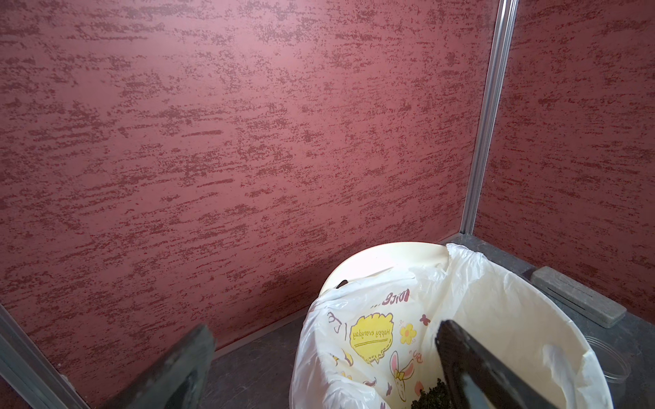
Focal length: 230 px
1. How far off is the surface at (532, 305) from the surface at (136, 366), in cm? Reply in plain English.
Approximately 72.4 cm.
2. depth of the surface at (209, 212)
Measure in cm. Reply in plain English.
That's 45.5 cm.
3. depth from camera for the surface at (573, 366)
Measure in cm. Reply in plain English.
About 21.0 cm from the camera.
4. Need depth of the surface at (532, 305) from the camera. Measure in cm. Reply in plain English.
Its depth is about 26.7 cm.
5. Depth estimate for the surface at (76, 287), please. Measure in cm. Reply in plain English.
About 39.9 cm from the camera.
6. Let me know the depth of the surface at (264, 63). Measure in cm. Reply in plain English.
The camera is 41.1 cm from the surface at (264, 63).
